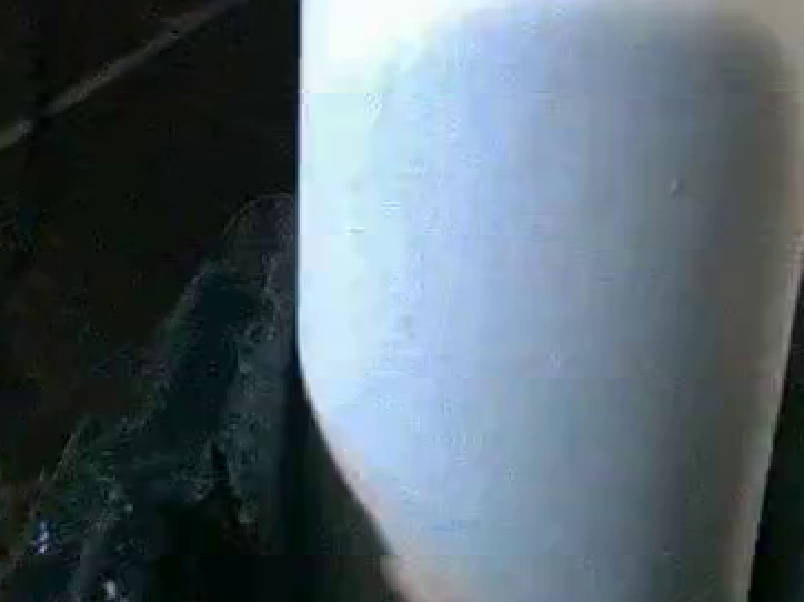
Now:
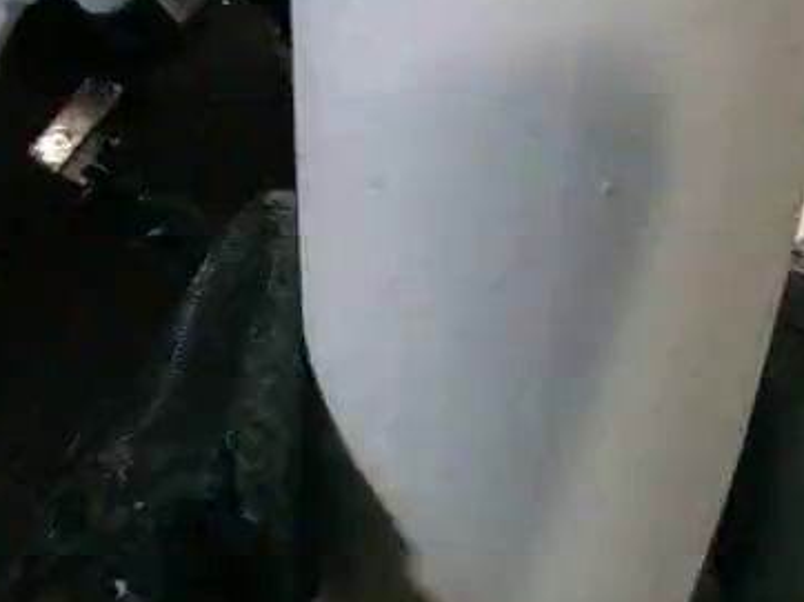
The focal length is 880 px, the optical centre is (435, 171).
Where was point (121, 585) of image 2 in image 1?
on the gripper
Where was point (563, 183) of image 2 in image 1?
moved
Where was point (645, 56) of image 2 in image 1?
moved
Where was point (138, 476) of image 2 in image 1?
on the gripper
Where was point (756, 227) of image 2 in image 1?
moved
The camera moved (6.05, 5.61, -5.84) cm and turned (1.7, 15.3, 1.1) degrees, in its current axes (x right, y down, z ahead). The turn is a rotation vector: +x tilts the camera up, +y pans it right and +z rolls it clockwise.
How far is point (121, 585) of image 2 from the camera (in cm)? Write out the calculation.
Same point in image 1: it moves with the camera, so can't triangulate
Depth by eye ≈ 5.4 cm
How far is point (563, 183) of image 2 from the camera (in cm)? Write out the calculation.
Same point in image 1: it moved, so can't triangulate
Depth by eye ≈ 5.7 cm
